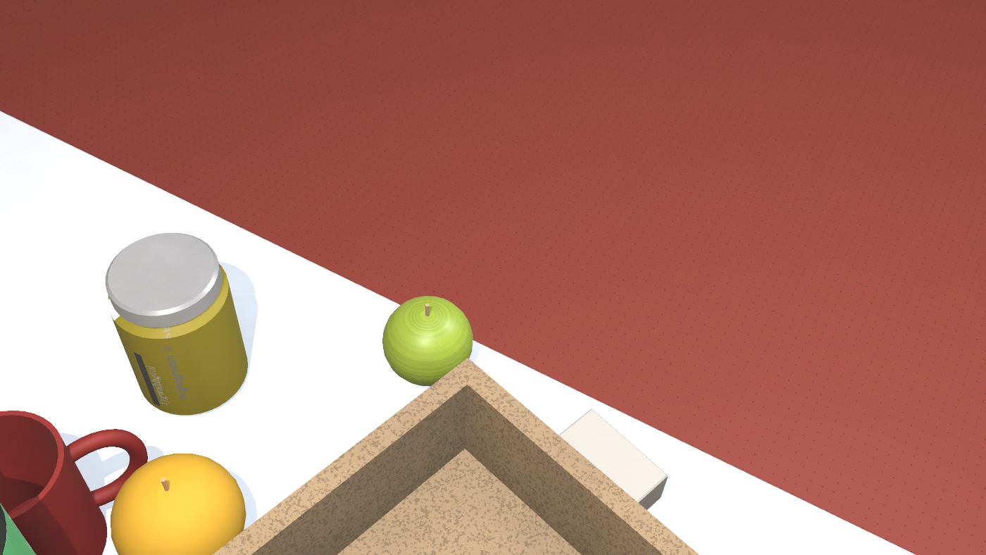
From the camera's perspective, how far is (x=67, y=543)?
545 mm

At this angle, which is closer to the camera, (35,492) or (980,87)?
(35,492)

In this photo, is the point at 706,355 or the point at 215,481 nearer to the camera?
the point at 215,481

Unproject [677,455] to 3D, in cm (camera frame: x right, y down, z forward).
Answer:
(11.9, 11.5, 64.4)

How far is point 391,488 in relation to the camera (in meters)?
0.590

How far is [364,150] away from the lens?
1.704 metres

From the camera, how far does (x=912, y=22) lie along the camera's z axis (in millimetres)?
2020

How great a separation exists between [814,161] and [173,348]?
1.388 meters

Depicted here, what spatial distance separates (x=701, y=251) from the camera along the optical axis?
62.27 inches

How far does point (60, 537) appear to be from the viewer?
1.761 ft

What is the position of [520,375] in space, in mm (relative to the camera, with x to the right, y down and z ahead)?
(19, 67, 680)

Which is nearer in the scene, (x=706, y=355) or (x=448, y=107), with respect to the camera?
(x=706, y=355)

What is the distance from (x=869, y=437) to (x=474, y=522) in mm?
931

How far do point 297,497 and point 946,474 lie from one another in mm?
1084

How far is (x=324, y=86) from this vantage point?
1811mm

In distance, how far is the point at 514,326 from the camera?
1.469 metres

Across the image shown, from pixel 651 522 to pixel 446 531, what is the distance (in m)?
0.134

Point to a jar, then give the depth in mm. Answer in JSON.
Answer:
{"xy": [177, 322], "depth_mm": 578}
